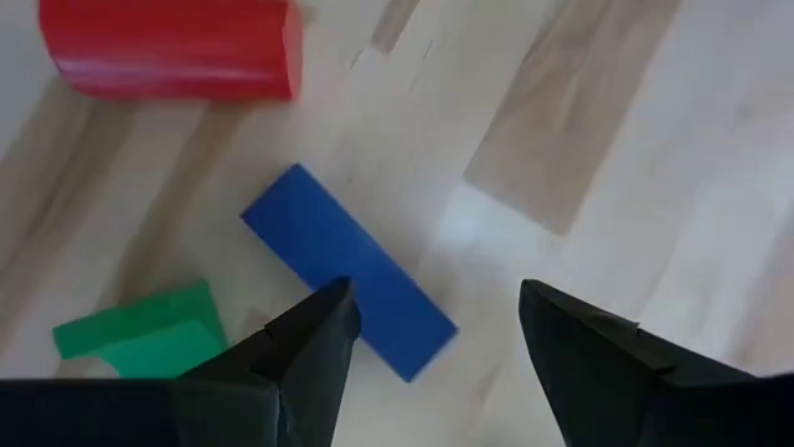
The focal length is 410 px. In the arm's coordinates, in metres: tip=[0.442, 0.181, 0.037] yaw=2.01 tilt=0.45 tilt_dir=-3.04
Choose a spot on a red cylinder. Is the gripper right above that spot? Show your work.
Red cylinder: pixel (137, 49)
Spot straight below the gripper: (424, 286)
Error right in the image ≈ -0.082 m
Error up in the image ≈ 0.065 m
Image right, in the arm's axes = (cos(yaw), sin(yaw)) = (cos(2.01), sin(2.01)) = (-0.425, 0.905)
Image up, in the arm's axes = (-sin(yaw), cos(yaw)) = (-0.905, -0.425)
Move = error right × image right + error up × image up = -0.082 × (-0.425, 0.905) + 0.065 × (-0.905, -0.425) = (-0.024, -0.102) m
Target = tip + move = (0.442, 0.181) + (-0.024, -0.102) = (0.418, 0.079) m
Distance to move = √((-0.024)² + (-0.102)²) = 0.105 m
Lined up (within 0.02 m)? 0.105 ≥ 0.02, so no
